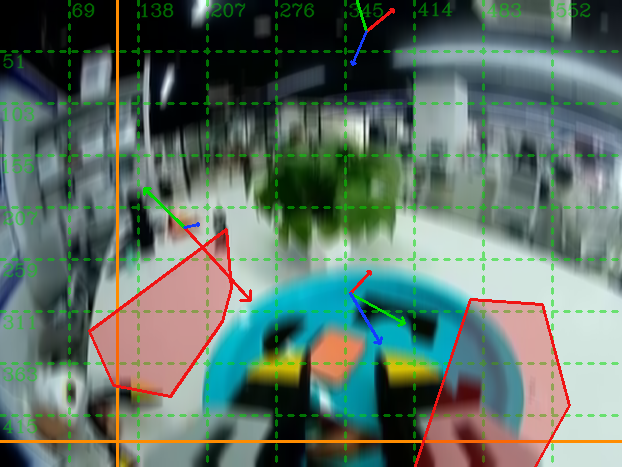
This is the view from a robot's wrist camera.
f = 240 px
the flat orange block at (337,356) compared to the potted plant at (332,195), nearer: the flat orange block
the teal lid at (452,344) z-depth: 132 mm
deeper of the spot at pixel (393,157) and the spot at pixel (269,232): the spot at pixel (269,232)
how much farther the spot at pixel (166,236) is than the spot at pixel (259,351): 723 mm
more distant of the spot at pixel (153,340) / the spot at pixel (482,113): the spot at pixel (482,113)
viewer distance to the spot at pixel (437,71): 3438 mm
